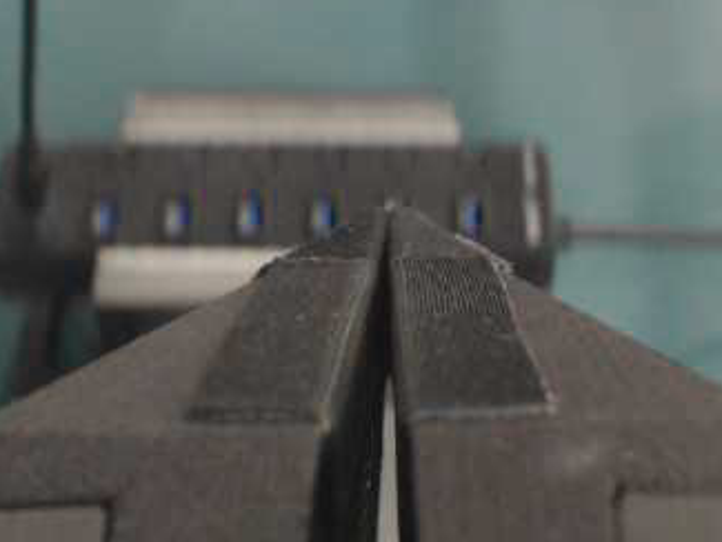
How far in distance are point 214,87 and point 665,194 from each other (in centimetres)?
16.0

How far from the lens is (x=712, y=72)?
49.7cm

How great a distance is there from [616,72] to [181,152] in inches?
6.85

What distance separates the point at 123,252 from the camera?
15.07 inches

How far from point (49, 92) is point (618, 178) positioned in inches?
7.80

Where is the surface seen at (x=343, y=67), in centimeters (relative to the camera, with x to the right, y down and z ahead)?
(-0.6, -7.2, 50.0)

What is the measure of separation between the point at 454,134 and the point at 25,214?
0.402 feet

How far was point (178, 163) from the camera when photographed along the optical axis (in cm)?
40.2

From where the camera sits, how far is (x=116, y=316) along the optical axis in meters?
0.380

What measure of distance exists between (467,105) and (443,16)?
0.152 ft

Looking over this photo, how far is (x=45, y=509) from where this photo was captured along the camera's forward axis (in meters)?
0.082

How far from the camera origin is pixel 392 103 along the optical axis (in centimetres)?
42.5

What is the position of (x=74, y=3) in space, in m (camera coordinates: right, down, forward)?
(-0.106, -0.099, 0.523)

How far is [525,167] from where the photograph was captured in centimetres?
39.7

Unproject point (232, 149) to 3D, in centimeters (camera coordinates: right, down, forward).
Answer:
(-3.7, -3.5, 40.4)

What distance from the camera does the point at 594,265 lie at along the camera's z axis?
443 mm

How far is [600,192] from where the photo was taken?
46.2cm
